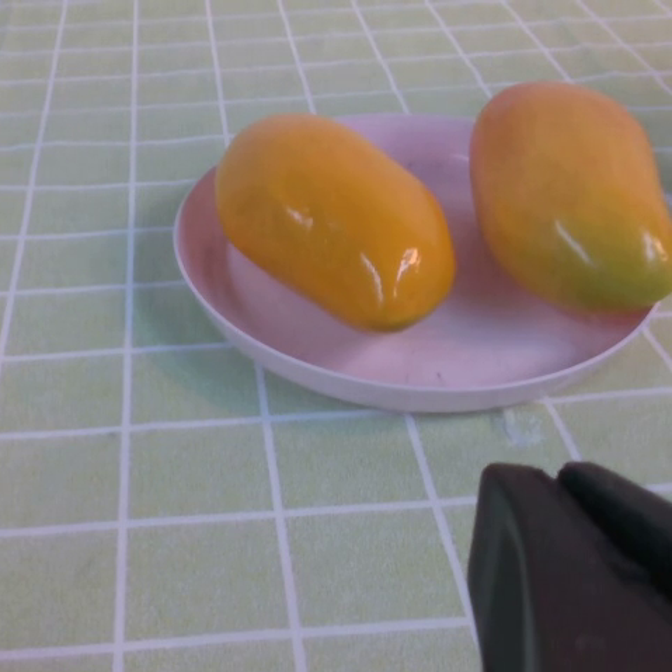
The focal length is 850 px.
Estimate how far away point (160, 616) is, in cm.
23.9
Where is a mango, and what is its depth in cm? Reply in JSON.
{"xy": [317, 206], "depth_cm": 30.2}
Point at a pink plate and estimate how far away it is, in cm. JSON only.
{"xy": [495, 347], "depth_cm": 31.4}
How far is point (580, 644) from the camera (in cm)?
6.9
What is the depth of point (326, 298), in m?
0.31
